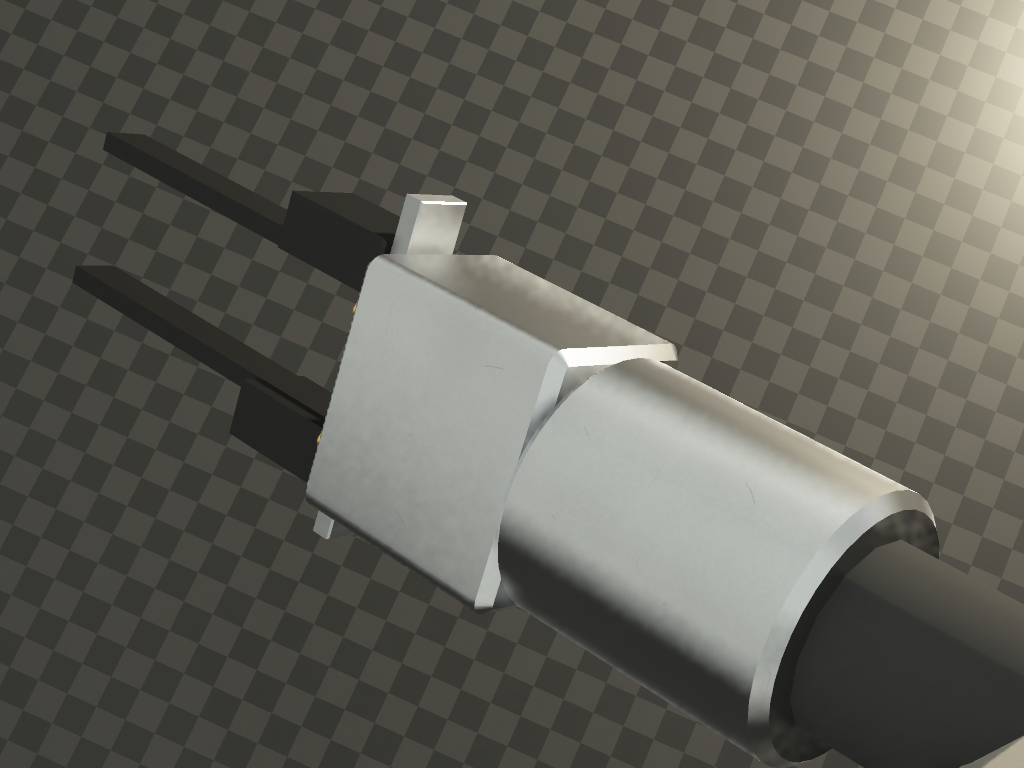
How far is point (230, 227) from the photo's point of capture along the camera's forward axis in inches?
31.25

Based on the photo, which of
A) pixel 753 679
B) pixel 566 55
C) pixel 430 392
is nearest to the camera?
pixel 753 679

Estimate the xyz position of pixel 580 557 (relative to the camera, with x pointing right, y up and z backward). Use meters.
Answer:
(0.014, -0.036, -0.417)

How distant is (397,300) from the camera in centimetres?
45.8

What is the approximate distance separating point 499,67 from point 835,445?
206 millimetres

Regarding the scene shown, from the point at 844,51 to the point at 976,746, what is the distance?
0.492m

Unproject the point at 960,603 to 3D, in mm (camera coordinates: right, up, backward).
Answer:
(87, -43, -387)

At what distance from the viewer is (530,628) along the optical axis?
2.457ft

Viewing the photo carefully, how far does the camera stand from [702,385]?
0.439 metres

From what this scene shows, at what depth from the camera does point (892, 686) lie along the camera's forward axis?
38.3 cm

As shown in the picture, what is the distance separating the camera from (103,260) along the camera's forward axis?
79.0cm

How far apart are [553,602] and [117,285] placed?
188 mm

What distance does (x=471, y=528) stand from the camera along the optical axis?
1.464 ft

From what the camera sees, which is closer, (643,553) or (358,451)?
(643,553)

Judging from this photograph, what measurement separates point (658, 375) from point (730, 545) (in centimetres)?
5.4

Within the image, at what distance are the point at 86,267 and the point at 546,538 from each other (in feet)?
0.654

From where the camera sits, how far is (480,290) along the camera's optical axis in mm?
459

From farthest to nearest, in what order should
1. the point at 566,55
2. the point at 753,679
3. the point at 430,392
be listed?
the point at 566,55 > the point at 430,392 > the point at 753,679

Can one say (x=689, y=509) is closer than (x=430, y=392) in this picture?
Yes

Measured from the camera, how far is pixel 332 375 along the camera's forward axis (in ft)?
2.548

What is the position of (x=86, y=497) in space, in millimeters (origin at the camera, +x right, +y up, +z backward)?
(-163, -44, -763)

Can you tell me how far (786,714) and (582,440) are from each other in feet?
0.234
